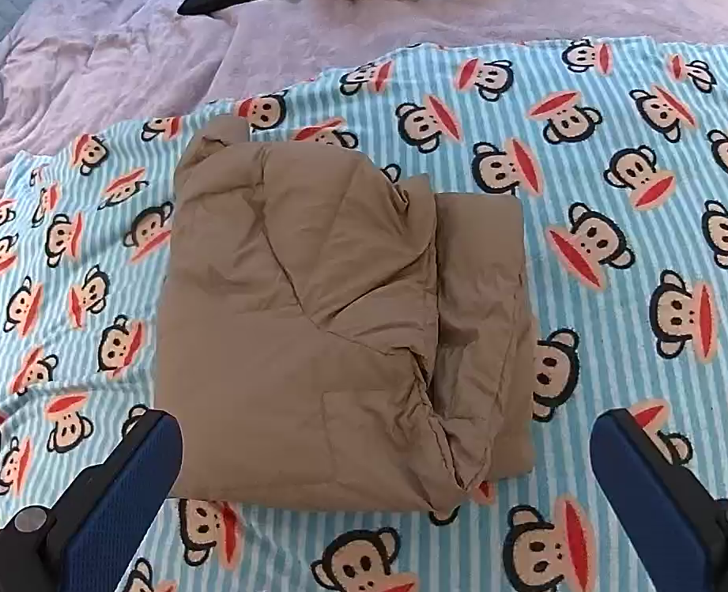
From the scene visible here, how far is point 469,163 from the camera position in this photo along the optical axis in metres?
0.487

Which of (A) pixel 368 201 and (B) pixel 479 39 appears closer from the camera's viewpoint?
(A) pixel 368 201

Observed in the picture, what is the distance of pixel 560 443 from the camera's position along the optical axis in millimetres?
344

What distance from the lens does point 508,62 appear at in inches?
21.47

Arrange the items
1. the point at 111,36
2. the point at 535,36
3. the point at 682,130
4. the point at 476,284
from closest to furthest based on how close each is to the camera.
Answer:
the point at 476,284 < the point at 682,130 < the point at 535,36 < the point at 111,36

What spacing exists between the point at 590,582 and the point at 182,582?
335 mm

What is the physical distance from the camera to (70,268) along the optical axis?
1.828 feet

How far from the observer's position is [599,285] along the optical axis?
39.8cm

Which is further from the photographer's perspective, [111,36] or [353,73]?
[111,36]

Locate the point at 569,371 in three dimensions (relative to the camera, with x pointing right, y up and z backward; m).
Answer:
(0.167, -0.063, -0.370)

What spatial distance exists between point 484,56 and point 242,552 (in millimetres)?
619

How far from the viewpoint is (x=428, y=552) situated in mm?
328

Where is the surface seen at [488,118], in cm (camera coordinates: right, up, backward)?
(14.0, 20.0, -51.1)

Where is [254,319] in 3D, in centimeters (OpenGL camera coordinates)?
(-7.6, -1.7, -33.4)

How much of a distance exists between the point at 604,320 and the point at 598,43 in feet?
1.330

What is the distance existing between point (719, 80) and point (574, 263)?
0.373 metres

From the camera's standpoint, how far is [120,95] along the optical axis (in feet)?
2.482

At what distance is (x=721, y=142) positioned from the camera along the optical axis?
16.65 inches

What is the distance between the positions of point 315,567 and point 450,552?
0.106 m

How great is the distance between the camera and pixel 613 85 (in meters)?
0.490

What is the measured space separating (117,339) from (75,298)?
0.111 meters

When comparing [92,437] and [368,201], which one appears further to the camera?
[92,437]

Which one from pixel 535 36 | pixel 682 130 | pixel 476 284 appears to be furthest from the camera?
pixel 535 36
